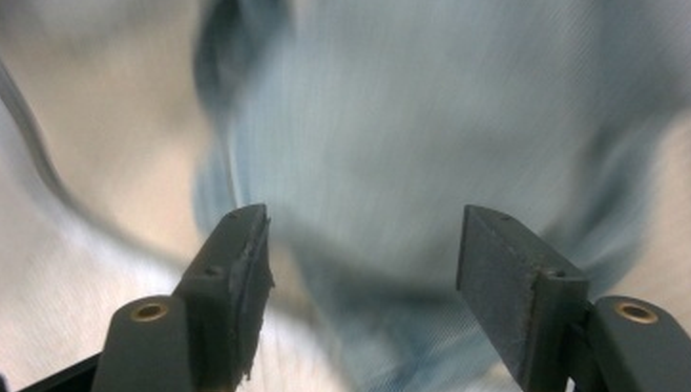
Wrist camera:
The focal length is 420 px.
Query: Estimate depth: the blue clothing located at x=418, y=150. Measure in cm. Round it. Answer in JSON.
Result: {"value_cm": 17}
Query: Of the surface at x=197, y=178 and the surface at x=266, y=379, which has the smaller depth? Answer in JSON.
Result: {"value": "surface at x=266, y=379"}
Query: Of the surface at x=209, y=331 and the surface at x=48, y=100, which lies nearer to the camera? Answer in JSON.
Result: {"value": "surface at x=209, y=331"}
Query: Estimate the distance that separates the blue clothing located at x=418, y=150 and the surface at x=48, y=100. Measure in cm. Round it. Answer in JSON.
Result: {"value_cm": 17}
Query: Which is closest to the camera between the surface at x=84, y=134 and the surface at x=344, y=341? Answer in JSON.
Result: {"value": "surface at x=344, y=341"}
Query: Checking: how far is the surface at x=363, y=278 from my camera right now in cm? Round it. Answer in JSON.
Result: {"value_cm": 16}
